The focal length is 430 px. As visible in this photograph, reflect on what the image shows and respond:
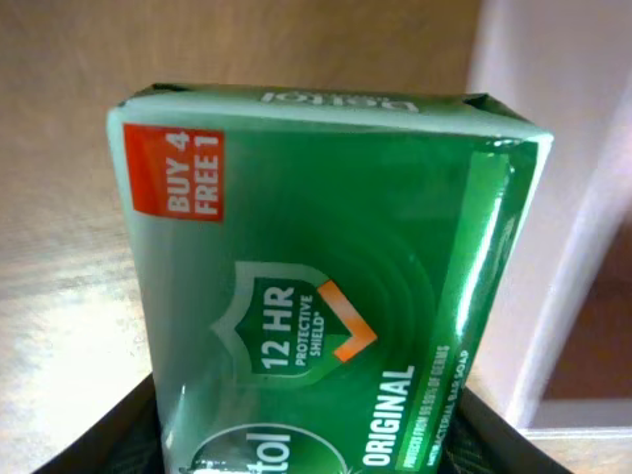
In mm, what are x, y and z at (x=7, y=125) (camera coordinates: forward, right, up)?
(182, -136, 49)

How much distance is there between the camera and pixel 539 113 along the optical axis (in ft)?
0.628

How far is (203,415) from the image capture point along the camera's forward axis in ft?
0.230

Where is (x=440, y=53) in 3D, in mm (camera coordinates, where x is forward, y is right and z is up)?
(178, 51, 76)

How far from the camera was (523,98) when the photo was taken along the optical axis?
18.8 centimetres

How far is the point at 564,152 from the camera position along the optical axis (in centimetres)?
20.2

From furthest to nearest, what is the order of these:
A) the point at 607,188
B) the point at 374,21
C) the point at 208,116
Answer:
the point at 607,188
the point at 374,21
the point at 208,116

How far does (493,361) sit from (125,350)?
227 millimetres

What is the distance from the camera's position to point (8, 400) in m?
0.268

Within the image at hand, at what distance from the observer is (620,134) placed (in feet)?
0.654

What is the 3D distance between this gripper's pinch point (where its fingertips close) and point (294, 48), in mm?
136

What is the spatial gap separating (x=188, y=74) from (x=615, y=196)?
21.2 cm

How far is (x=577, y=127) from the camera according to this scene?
0.196 metres

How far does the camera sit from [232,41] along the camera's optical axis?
17.1 centimetres

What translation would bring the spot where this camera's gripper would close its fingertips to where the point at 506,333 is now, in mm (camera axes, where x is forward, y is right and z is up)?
(165, 118, -25)

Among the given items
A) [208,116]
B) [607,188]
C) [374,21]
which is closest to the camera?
[208,116]

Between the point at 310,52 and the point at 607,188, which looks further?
the point at 607,188

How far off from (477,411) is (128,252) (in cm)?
19.3

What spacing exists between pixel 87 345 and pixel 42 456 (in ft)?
0.401

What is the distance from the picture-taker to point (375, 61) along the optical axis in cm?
17.8

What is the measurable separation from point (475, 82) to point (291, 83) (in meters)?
0.078

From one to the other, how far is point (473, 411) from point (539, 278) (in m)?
0.194

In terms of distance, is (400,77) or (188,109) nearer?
(188,109)

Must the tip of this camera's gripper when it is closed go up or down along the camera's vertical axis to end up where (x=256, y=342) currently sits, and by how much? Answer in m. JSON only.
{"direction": "up", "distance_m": 0.018}

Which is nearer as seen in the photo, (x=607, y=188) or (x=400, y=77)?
(x=400, y=77)

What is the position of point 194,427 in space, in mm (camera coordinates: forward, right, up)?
(71, -21, -32)

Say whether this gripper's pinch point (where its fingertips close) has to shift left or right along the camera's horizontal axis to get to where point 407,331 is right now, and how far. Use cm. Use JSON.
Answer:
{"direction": "right", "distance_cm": 1.7}
